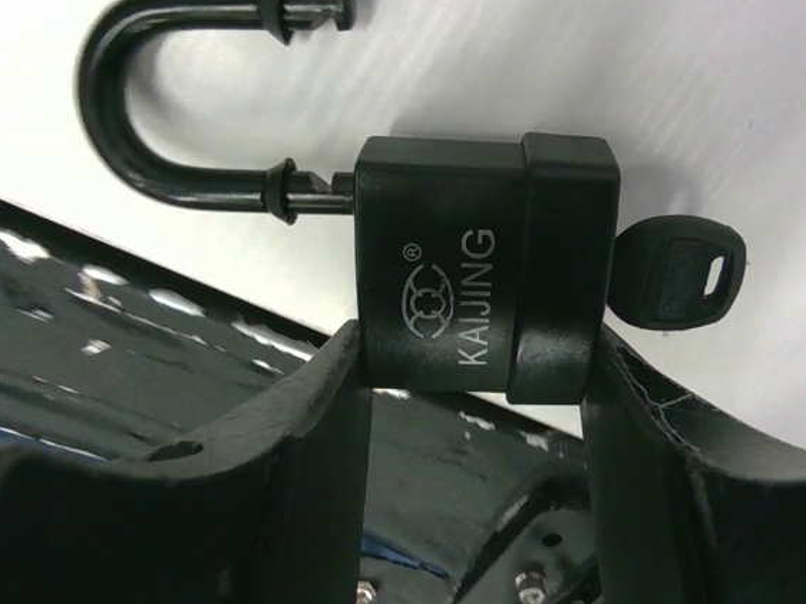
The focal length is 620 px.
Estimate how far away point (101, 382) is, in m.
0.16
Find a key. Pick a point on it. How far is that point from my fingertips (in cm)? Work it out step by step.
Where the fingertips would meet: at (480, 332), depth ≈ 15.0 cm
Key: at (679, 253), depth ≈ 12.6 cm
Ahead = object depth − fingertip depth = 12.6 − 15.0 = -2.4 cm
Right of the fingertips ≈ 4.1 cm
Down from the fingertips ≈ -1.9 cm
Straight-line distance = √(ahead² + right² + down²) = √((-2.4)² + 4.1² + (-1.9)²) = 5.1 cm
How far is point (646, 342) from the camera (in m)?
0.17
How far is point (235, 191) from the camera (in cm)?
12.2
